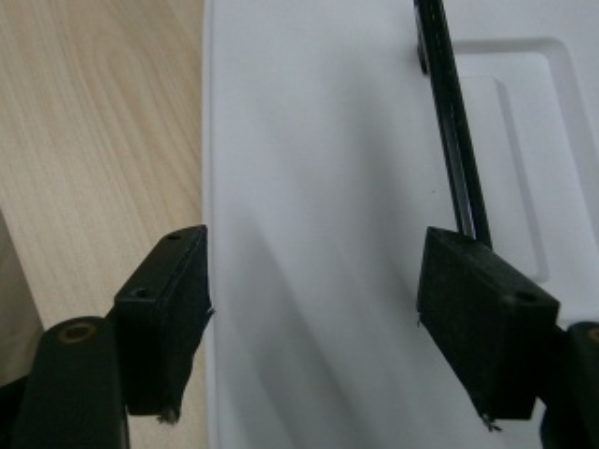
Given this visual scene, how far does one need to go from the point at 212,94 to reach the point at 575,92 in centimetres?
14.5

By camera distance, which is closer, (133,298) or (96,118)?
(133,298)

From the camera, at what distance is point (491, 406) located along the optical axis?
77mm

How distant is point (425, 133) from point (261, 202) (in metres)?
0.076

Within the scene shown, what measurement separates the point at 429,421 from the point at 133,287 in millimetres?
118

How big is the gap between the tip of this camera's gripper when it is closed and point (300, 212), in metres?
0.045

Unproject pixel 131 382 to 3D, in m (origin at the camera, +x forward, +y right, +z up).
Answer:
(0.072, -0.030, -0.029)

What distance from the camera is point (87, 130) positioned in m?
0.177

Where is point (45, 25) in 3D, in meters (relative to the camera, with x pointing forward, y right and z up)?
(0.190, -0.124, 0.097)

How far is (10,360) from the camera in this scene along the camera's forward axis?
245mm

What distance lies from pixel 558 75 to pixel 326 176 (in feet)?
0.346

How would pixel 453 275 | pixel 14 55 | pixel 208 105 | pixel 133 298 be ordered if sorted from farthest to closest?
1. pixel 14 55
2. pixel 208 105
3. pixel 453 275
4. pixel 133 298

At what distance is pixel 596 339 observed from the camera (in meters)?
0.068

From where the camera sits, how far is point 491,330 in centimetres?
7.6

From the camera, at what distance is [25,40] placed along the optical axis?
187 mm

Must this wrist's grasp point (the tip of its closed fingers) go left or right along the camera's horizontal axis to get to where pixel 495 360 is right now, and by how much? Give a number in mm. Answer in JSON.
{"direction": "right", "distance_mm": 33}

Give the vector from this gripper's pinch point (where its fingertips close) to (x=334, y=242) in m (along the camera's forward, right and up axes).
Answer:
(0.043, 0.011, 0.000)

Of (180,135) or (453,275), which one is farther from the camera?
(180,135)

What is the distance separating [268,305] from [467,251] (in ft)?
0.260

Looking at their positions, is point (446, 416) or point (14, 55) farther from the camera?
point (14, 55)

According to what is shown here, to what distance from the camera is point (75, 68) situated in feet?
0.606

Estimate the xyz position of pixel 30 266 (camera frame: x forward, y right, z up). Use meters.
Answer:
(0.161, -0.111, -0.017)

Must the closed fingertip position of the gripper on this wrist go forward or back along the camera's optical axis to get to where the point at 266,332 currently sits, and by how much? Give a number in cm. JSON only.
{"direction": "forward", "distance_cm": 3.2}

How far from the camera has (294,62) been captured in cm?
16.8

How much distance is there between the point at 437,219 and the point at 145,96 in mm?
139

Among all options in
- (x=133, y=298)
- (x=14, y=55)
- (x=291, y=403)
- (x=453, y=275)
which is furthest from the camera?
(x=14, y=55)

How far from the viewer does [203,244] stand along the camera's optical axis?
3.74 inches
